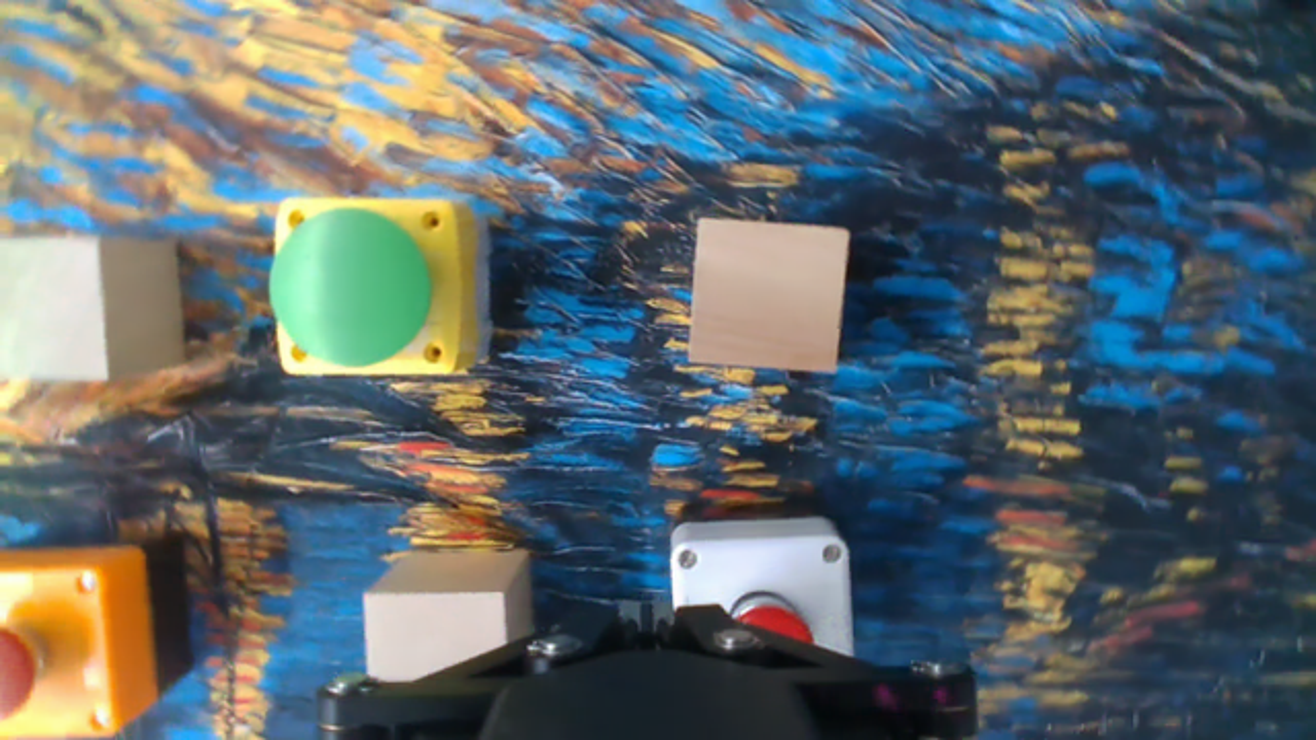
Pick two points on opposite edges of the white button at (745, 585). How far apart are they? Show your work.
Physical size ≈ 7.1 cm
Edges: (671, 585), (850, 585)
Apparent size = 850 - 671 = 179 px
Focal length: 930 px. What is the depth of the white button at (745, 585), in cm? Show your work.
Distance from the camera = focal length · physical size / apparent size = 930 · 7.1 / 179 = 36.9 cm
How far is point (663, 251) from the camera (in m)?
0.429
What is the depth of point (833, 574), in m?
0.370
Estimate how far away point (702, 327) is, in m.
0.374
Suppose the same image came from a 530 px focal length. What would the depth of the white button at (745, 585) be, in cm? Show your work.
Distance from the camera = focal length · physical size / apparent size = 530 · 7.1 / 179 = 21.0 cm
